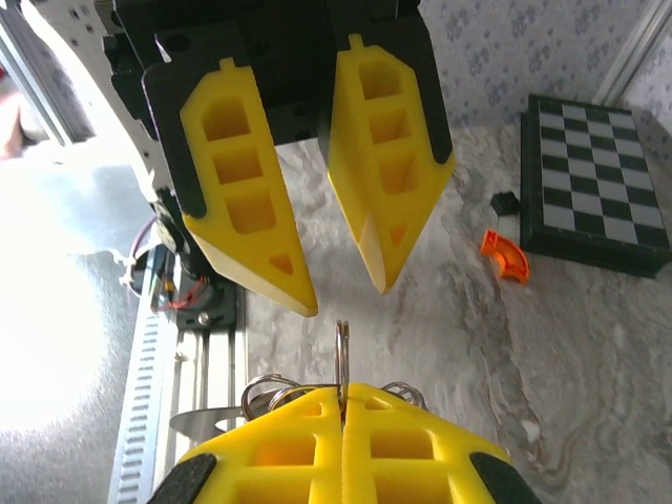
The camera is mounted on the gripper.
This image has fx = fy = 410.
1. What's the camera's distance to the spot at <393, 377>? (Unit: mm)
Looks like 458mm.
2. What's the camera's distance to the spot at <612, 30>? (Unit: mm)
Looks like 720mm.
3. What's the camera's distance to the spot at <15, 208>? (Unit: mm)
Looks like 605mm.
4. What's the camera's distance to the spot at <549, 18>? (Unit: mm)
Looks like 683mm.
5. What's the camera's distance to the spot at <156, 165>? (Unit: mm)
Looks like 403mm.
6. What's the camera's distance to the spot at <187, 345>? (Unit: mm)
Looks like 477mm.
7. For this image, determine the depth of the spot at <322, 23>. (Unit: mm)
It's roughly 116mm from the lens.
